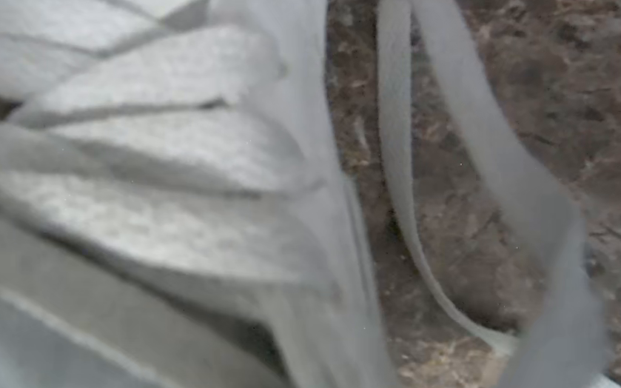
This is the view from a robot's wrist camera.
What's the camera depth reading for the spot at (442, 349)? The camera is 6.4 in from the spot at (442, 349).
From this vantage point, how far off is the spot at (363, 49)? Approximately 5.8 in.
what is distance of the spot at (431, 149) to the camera 6.1 in from the camera.
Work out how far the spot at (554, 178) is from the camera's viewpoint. 6.3 in.
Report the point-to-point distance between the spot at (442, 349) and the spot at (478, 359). Somewhere around 0.4 in.
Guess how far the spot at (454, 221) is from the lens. Maybe 6.2 in.
